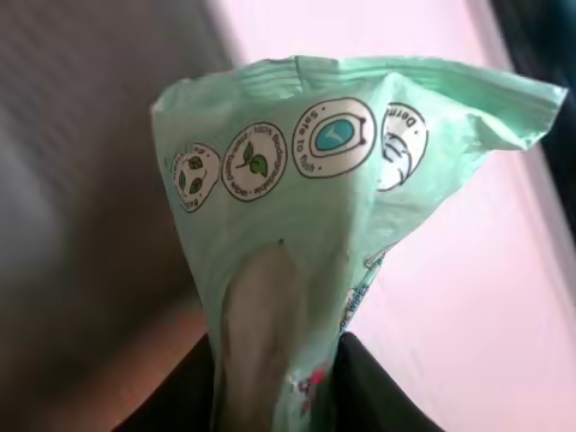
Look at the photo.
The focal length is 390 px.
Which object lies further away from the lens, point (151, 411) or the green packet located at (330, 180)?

the green packet located at (330, 180)

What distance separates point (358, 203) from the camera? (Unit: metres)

0.080 metres

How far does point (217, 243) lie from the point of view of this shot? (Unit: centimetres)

9.0 centimetres

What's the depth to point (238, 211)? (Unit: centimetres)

8.9 centimetres

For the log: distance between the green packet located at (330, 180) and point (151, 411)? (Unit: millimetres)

53 millimetres

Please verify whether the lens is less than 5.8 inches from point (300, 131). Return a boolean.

true

